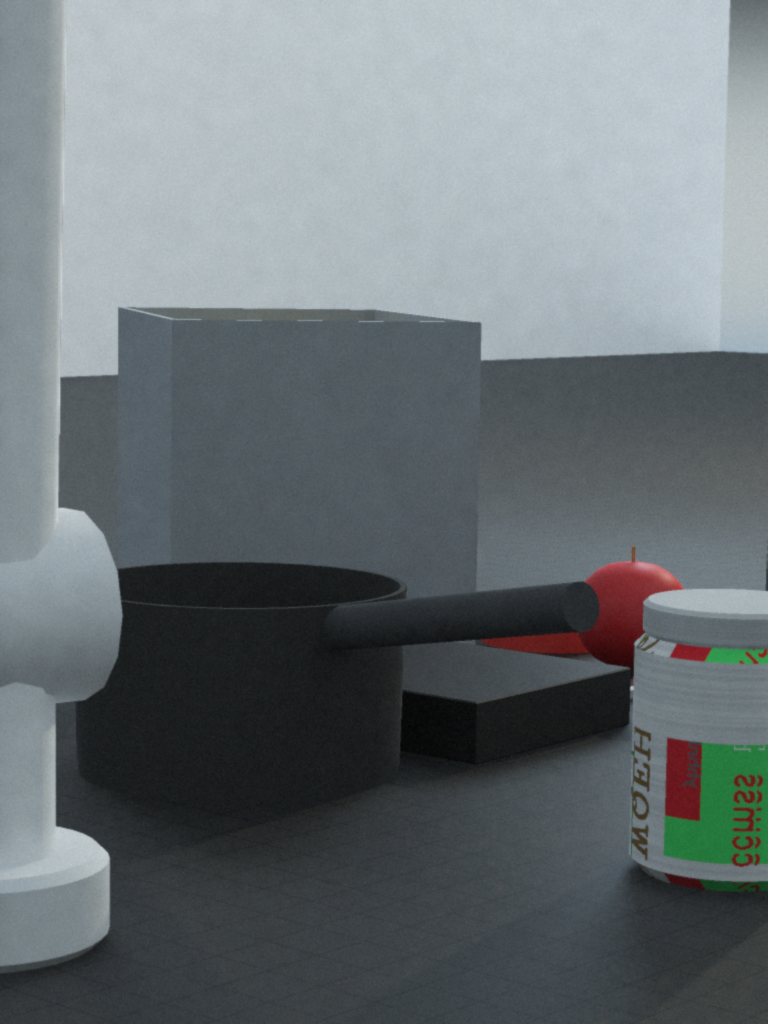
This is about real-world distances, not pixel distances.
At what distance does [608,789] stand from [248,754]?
18.4 cm

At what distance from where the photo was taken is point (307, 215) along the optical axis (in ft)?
17.38

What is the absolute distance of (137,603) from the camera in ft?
3.72

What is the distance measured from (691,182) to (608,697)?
17.201ft

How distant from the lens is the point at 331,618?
113.1 cm

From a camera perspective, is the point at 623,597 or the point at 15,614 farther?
the point at 623,597

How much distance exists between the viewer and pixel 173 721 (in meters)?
1.13

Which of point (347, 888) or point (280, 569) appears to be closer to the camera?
point (347, 888)

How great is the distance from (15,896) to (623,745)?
499 millimetres

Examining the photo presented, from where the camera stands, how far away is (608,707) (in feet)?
4.33

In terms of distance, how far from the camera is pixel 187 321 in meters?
1.48

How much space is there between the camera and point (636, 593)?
1.49 metres

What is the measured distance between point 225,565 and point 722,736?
0.39m

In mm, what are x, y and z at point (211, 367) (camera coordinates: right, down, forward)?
(-108, -91, 1484)

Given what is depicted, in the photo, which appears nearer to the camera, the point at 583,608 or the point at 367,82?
the point at 583,608

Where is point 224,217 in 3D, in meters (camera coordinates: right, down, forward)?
(-0.344, -0.635, 5.103)

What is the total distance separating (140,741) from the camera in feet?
3.75
